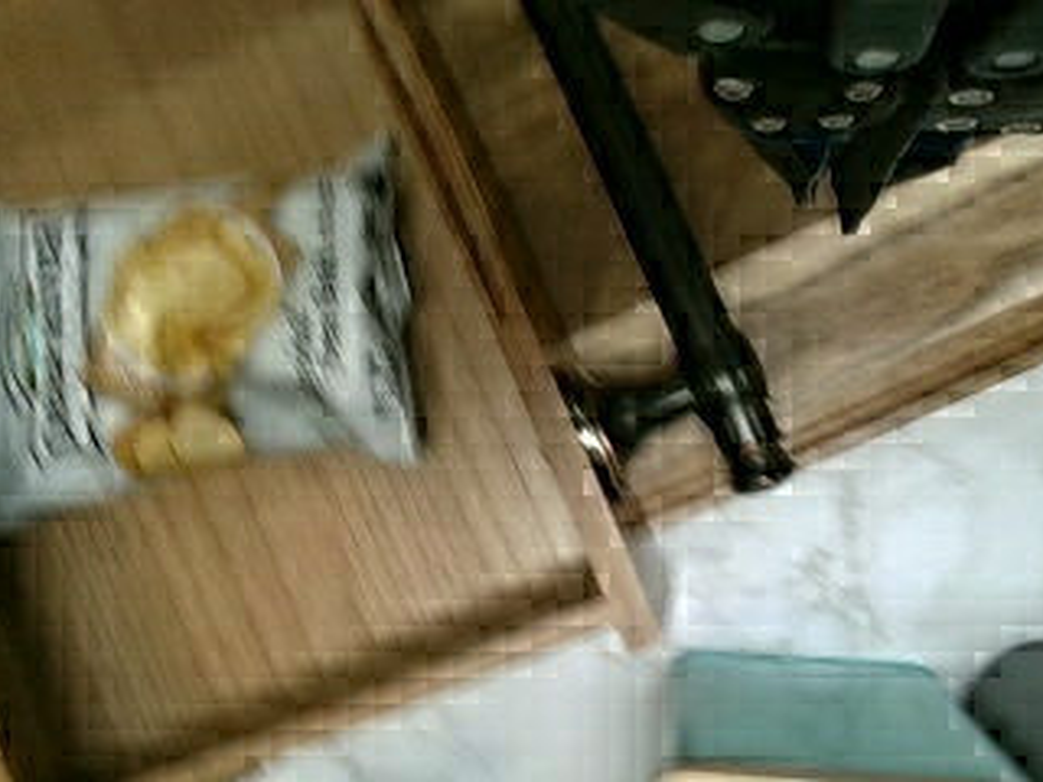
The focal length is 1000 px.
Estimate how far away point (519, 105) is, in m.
0.423
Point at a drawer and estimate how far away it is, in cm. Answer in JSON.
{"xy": [288, 571], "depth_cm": 40.7}
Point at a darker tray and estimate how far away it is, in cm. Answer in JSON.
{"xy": [1038, 246], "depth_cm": 40.9}
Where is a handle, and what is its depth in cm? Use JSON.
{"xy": [666, 246], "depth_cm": 34.9}
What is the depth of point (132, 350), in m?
0.370
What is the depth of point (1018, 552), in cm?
41.7
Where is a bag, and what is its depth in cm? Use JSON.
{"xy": [190, 350], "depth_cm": 36.5}
